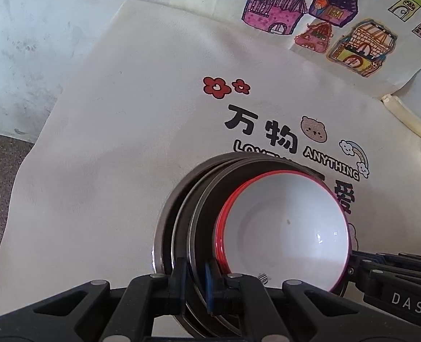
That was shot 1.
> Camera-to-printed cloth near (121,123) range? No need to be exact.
0.24 metres.
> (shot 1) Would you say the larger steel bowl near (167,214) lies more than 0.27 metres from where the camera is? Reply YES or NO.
NO.
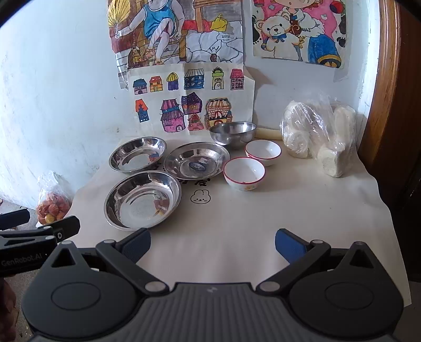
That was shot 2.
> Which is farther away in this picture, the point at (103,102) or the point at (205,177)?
The point at (103,102).
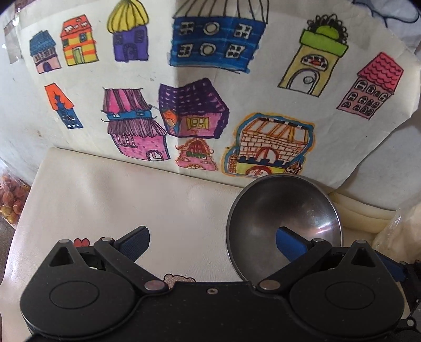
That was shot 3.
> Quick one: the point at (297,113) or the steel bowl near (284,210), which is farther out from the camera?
The steel bowl near (284,210).
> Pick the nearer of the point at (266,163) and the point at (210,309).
The point at (210,309).
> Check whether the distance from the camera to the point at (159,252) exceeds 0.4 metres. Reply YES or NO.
NO.
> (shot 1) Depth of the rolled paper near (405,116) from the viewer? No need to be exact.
0.38 metres.
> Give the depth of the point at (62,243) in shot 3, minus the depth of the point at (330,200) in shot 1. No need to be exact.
-0.09 metres.
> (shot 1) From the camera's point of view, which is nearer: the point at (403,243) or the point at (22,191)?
The point at (22,191).
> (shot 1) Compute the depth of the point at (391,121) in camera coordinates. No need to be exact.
0.38 metres.
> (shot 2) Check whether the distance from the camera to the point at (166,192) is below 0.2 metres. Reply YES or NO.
NO.
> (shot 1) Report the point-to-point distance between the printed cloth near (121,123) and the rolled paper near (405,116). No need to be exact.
0.45 metres.
